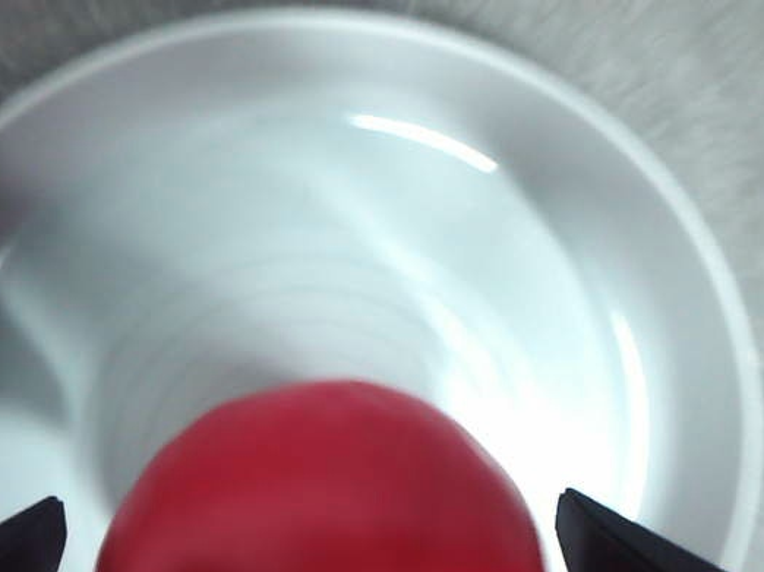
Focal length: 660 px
In the wrist camera image, does the tomato seen at [318, 549] need to be moved right or left to be at the plate seen at [654, 249]?
[A] right
[B] left
Answer:
[A]
To reach where the plate seen at [654, 249] sits, must the tomato seen at [318, 549] move closer to the camera or farther from the camera?
[A] closer
[B] farther
Answer:
[B]
To land on the plate seen at [654, 249], should the tomato seen at [318, 549] move up or down on screen?
[A] up
[B] down
Answer:
[A]
